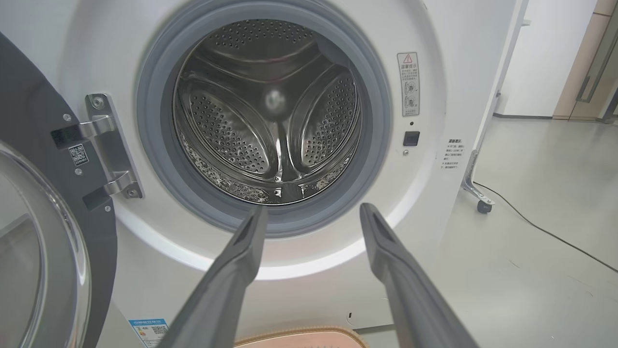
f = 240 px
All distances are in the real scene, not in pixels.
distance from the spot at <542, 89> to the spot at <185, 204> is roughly 329.9 cm
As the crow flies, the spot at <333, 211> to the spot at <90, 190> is 30.8 cm.
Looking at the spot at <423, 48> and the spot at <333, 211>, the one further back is the spot at <333, 211>.
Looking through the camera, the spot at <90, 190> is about 24.9 cm away.
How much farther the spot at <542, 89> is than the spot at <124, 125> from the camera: 199.8 cm.
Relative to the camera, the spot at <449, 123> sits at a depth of 31.6 cm.
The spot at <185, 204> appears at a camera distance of 33.4 cm.
